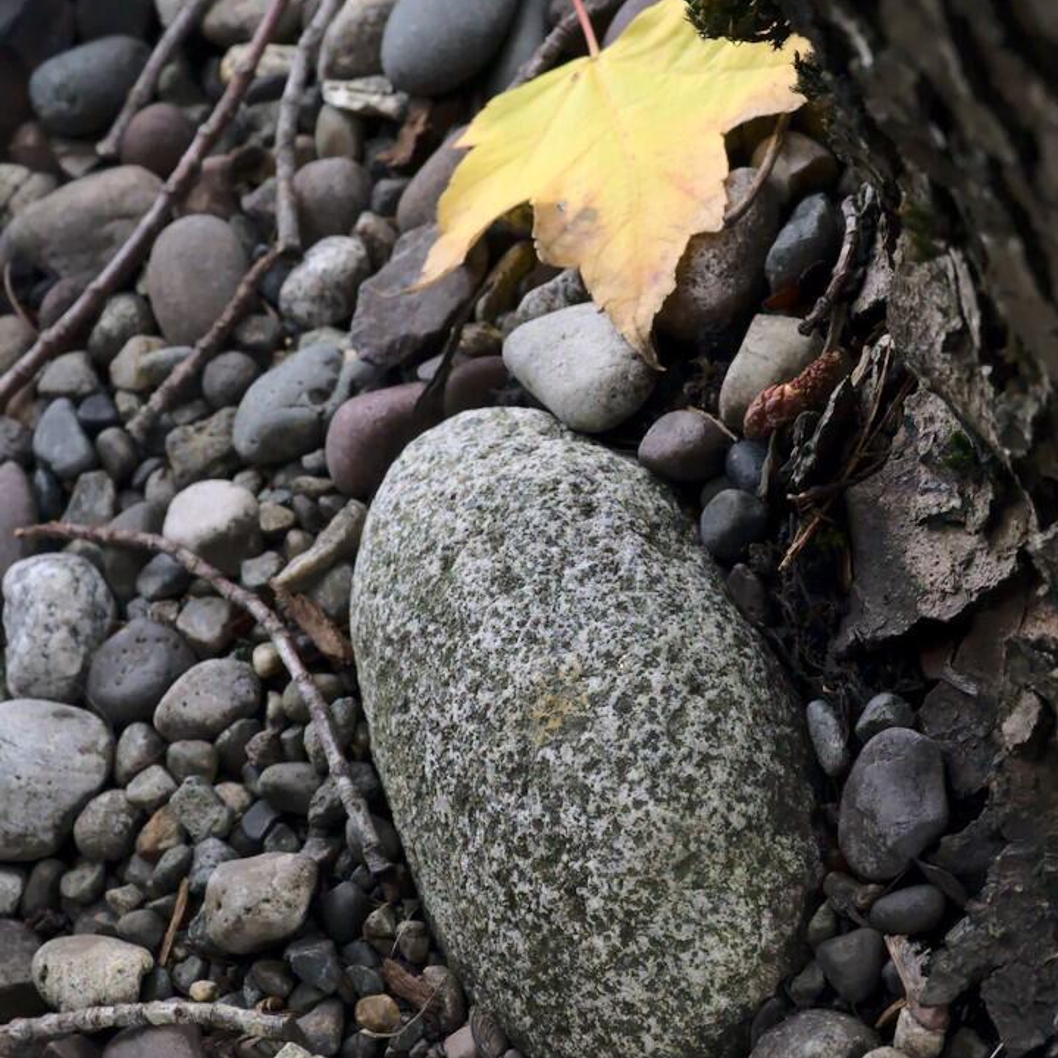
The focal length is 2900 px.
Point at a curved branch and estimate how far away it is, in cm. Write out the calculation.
Pixel: (271, 632)
Edge pixels: (81, 522), (385, 866)
Apparent size = √((385 - 81)² + (866 - 522)²) = 459 px
True size ≈ 15.5 cm
Distance from the camera = focal length · true size / apparent size = 2900 · 15.5 / 459 = 97.9 cm
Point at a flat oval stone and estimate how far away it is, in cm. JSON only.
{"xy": [581, 753], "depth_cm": 85.3}
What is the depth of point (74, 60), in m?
1.209
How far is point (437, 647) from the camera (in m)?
0.886
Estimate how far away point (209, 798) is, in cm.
97.5
